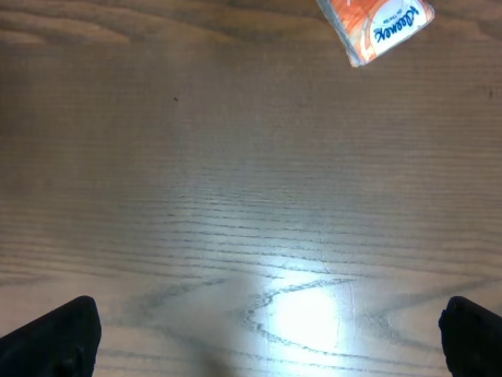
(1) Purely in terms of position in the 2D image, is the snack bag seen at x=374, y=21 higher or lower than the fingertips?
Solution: In the 2D image, the snack bag seen at x=374, y=21 appears higher than the fingertips.
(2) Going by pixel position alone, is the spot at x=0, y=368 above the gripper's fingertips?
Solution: No.
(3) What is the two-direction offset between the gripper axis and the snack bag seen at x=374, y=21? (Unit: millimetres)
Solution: Go 66 mm right and 72 mm up.
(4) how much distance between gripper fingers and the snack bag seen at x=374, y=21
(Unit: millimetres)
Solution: Estimated at 192 mm.
